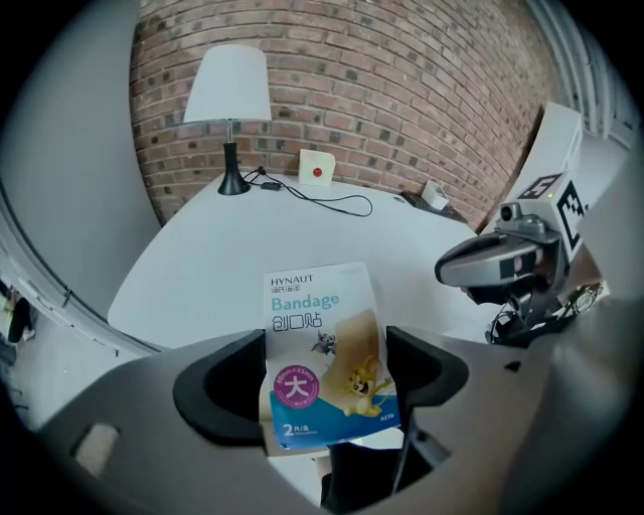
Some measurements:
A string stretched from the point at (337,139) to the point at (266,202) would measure 37.7 cm.
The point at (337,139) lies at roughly 48.8 cm from the camera.
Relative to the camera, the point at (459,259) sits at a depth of 12.0 cm.
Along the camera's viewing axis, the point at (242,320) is 16.9 cm out.
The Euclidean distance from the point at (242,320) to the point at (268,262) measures 10.2 cm.
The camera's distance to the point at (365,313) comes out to 10.7 cm.
